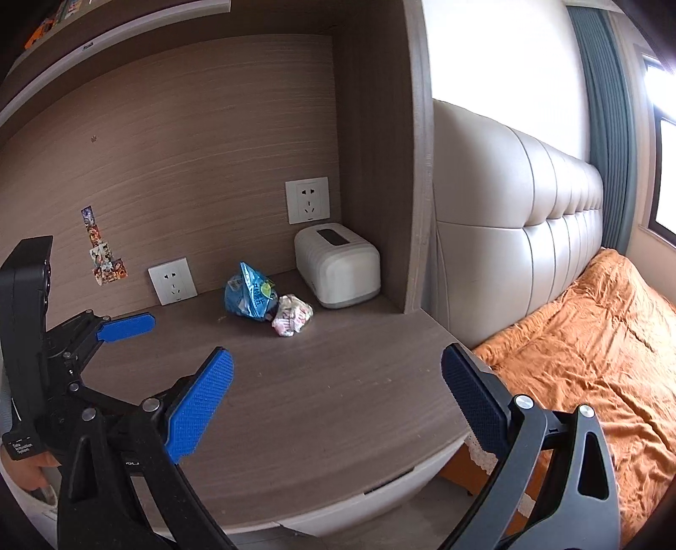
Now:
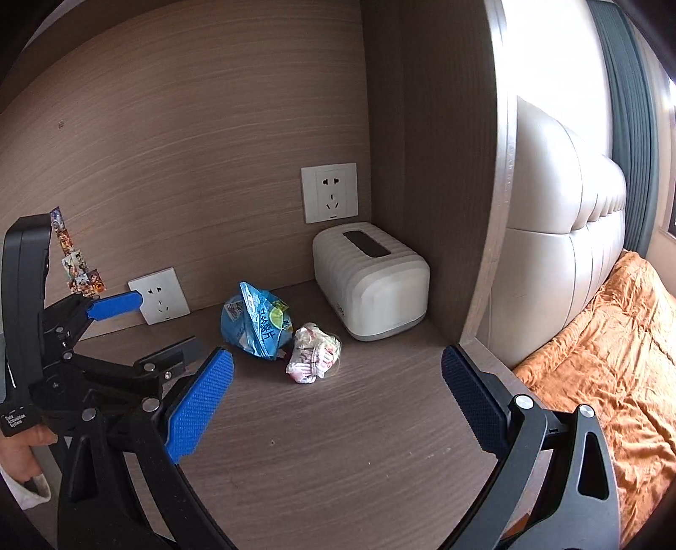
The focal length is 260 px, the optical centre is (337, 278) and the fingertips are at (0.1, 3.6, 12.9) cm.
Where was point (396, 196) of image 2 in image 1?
[356, 201]
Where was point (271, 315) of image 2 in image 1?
[262, 288]
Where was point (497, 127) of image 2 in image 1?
[414, 137]
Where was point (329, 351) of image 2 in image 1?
[303, 311]
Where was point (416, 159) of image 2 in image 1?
[368, 172]
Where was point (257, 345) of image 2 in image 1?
[251, 308]
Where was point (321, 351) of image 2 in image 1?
[297, 310]
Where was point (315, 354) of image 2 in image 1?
[293, 312]
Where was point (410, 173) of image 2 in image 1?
[365, 183]
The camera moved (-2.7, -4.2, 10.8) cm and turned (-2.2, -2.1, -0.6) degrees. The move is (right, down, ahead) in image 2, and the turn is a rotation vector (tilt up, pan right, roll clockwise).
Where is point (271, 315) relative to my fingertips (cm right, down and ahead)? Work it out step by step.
Same point in image 1: (262, 288)
Lens distortion: small
With the camera's turn undone = (262, 288) rotated by (2.2, 2.1, 0.6) degrees = (272, 277)
Shift in y = 277 − 315 = -38 px
Pixels from centre = 277 − 278 = -1 px
Depth = (focal length × move down − pixels from centre × move ahead) / shift = (260 × (-4.2) − (-1) × 10.8) / (-38) = (-1092 − (-10.8)) / (-38) = -1081.2 / (-38) = 28.5 cm
Right of the camera ≈ -7.3 cm
Down from the camera ≈ 4.2 cm
From the fingertips = (right, down, depth) − fingertips = (-7.3, 4.2, 28.5) − (0.1, 3.6, 12.9) = (-7.4, 0.6, 15.6) cm
Between the fingers? no
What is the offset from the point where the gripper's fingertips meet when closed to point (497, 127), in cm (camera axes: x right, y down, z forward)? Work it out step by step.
Same point in image 1: (414, 137)
Lens distortion: too large to triangulate
Depth ≈ 15.7 cm
Right of the camera ≈ 13.3 cm
Down from the camera ≈ -12.4 cm
From the fingertips = (right, down, depth) − fingertips = (13.3, -12.4, 15.7) − (0.1, 3.6, 12.9) = (13.2, -16.0, 2.8) cm
Between the fingers? no
